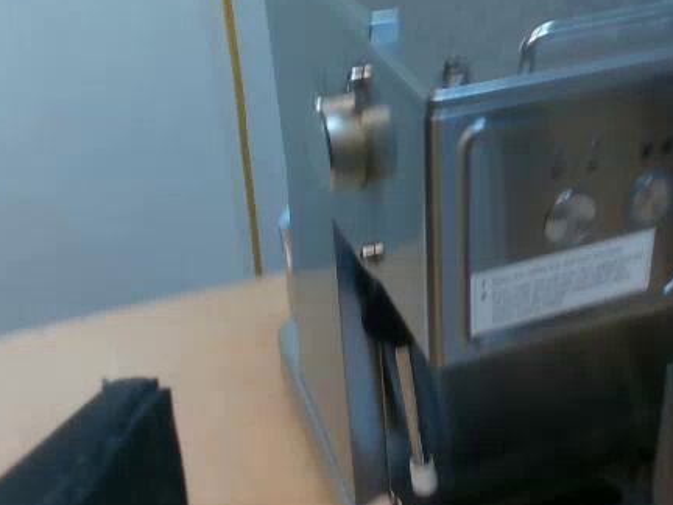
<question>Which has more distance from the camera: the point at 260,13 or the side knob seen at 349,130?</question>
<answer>The point at 260,13</answer>
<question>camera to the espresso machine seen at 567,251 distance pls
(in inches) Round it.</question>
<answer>12 inches</answer>
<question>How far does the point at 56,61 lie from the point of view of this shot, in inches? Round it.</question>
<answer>44 inches</answer>
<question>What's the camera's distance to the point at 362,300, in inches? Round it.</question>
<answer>17 inches</answer>
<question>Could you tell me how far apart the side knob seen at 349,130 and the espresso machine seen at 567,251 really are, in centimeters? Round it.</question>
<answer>9 centimeters</answer>
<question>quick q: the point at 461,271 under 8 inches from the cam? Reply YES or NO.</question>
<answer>NO</answer>
